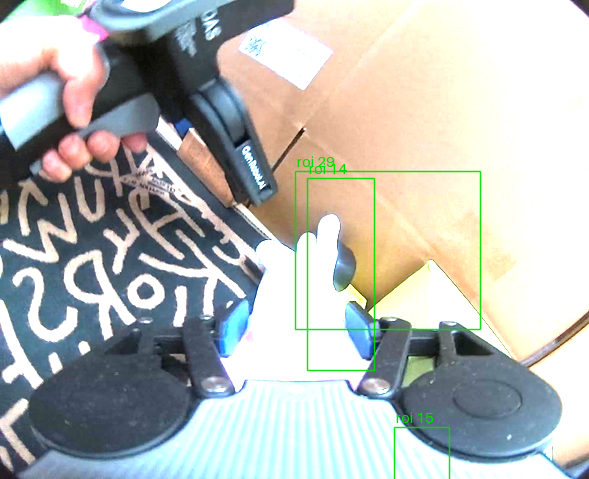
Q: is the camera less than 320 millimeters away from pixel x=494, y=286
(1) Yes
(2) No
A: 1
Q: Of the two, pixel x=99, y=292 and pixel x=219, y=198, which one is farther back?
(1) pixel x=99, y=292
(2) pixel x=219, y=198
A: 2
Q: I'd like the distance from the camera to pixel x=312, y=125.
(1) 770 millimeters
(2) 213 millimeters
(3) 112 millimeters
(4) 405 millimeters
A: 2
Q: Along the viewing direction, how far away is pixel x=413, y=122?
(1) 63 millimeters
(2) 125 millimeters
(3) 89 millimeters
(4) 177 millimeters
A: 4
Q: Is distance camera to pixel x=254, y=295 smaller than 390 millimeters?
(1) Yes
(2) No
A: 1
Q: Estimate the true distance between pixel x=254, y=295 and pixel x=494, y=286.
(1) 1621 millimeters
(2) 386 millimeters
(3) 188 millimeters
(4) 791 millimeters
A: 3
